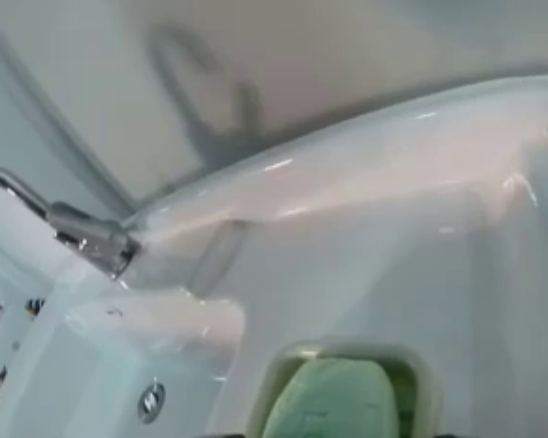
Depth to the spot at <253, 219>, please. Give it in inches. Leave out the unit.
11.5
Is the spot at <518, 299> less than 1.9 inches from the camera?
Nope.
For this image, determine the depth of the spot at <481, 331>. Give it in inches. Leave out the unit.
3.9
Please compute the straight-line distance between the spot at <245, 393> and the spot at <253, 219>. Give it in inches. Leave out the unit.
6.8
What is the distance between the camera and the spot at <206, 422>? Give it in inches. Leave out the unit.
11.4
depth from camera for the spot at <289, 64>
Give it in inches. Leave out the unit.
13.1
